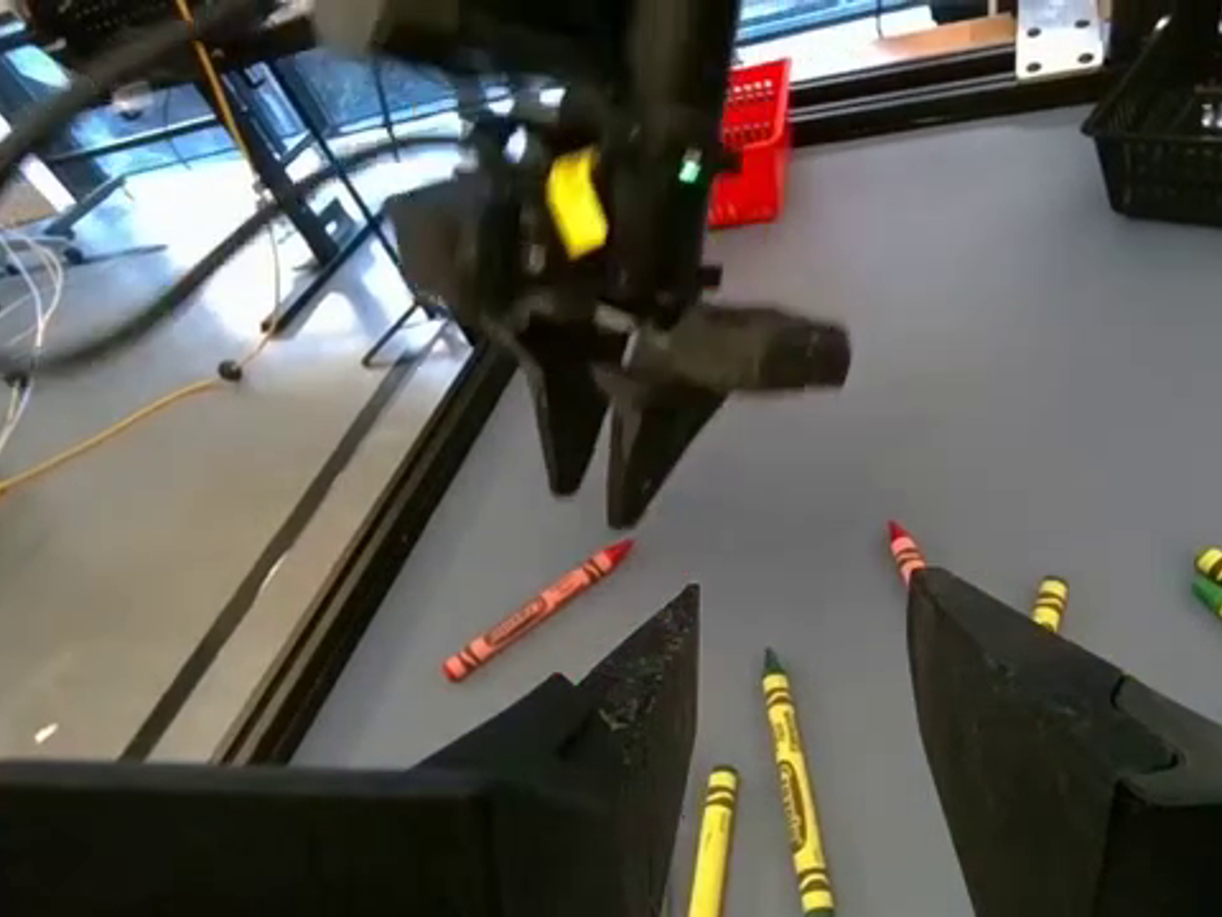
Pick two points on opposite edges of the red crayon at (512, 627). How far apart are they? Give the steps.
Actual size ≈ 9.2 cm
Edges: (446, 675), (632, 542)
Size in pixels = √((632 − 446)² + (675 − 542)²) = 229 px
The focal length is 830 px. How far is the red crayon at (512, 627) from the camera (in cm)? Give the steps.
Distance = focal length × actual size ÷ size in pixels = 830 × 9.2 ÷ 229 = 33.3 cm
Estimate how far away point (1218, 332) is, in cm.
34.8
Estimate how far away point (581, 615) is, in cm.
33.8
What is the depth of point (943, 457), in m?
0.344
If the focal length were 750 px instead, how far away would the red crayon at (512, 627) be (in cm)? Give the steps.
Distance = focal length × actual size ÷ size in pixels = 750 × 9.2 ÷ 229 = 30.1 cm
